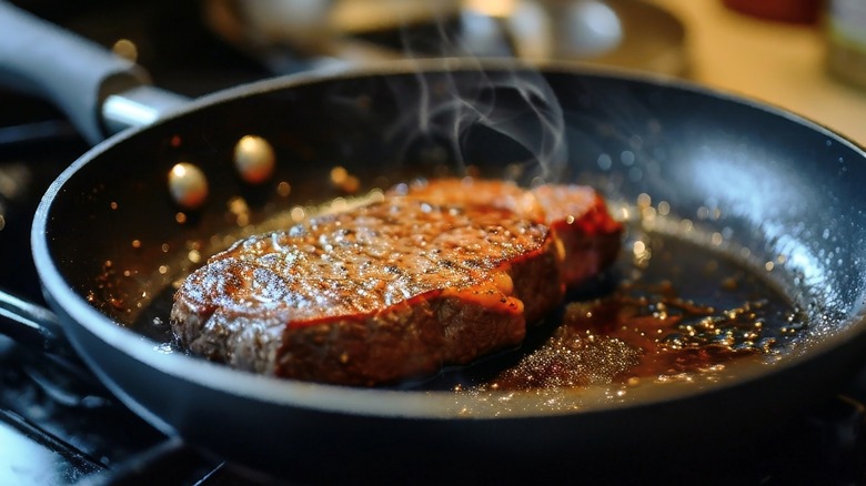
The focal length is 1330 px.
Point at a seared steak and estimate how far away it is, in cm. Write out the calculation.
Location: (394, 282)
Endpoints: (174, 332), (621, 229)
Size in pixels = sqrt((621 - 174)**2 + (332 - 229)**2) = 459 px
Physical size ~ 15.5 cm
Distance from the camera = focal length * physical size / size in pixels = 1330 * 15.5 / 459 = 44.9 cm
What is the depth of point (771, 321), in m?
0.491
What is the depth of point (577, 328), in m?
0.484
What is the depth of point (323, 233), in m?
0.484
